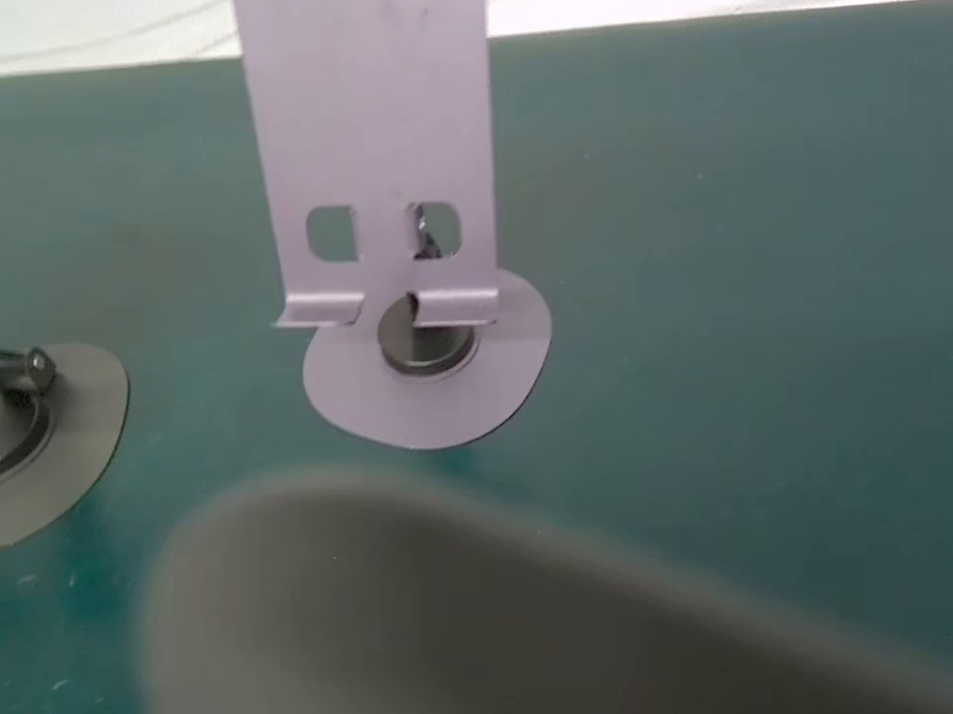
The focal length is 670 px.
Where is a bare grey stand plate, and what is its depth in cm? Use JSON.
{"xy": [362, 63], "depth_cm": 15.6}
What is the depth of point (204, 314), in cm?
25.2
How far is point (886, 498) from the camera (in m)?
0.18
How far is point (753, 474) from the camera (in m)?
0.19
